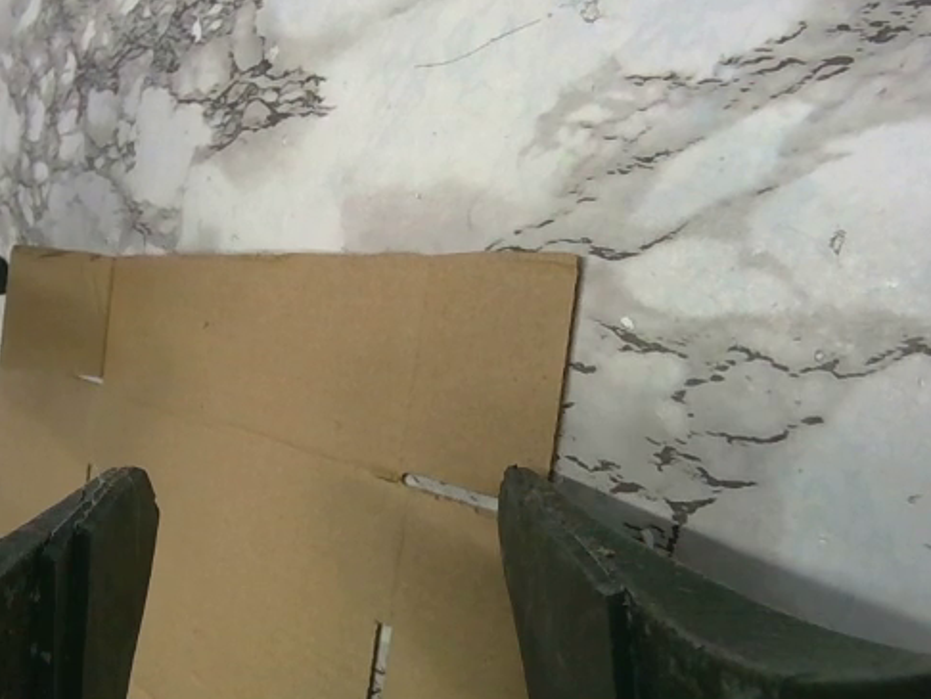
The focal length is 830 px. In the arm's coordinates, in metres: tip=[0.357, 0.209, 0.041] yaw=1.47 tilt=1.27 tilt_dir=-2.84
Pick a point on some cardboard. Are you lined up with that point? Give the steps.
Cardboard: at (299, 376)
Spot straight below the gripper: (445, 492)
Error right in the picture ≈ -0.049 m
Error up in the picture ≈ 0.032 m
Picture right, in the arm's axes = (cos(yaw), sin(yaw)) = (cos(1.47), sin(1.47)) = (0.101, 0.995)
Picture up, in the arm's axes = (-sin(yaw), cos(yaw)) = (-0.995, 0.101)
Move = error right · picture right + error up · picture up = -0.049 · (0.101, 0.995) + 0.032 · (-0.995, 0.101) = (-0.037, -0.046) m
Goal = tip + move = (0.357, 0.209) + (-0.037, -0.046) = (0.320, 0.163) m
Length of the move = √((-0.037)² + (-0.046)²) = 0.059 m
Lined up (within 0.02 m)? 0.059 ≥ 0.02, so no
